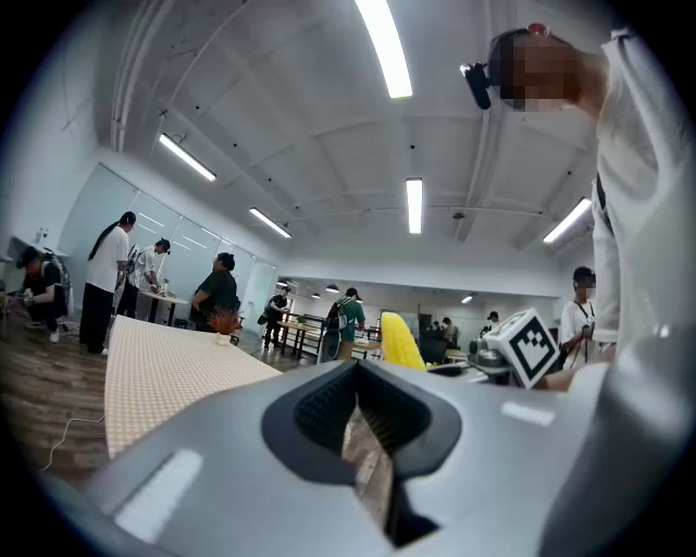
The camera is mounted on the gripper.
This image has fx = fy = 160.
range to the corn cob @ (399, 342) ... 0.2 metres
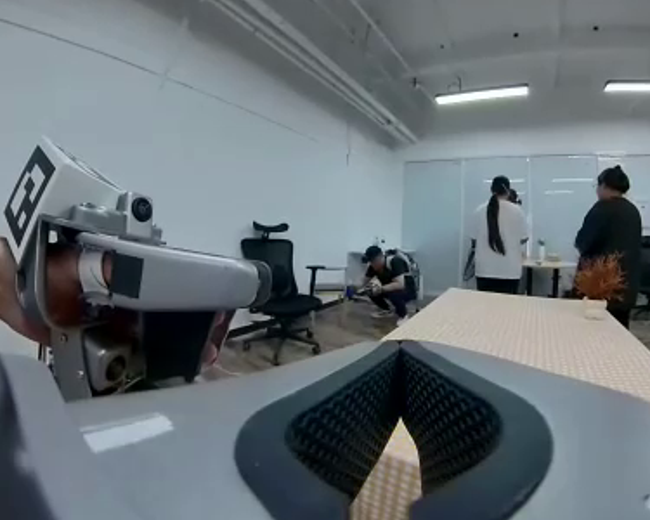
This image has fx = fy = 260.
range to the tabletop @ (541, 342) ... 0.6 metres
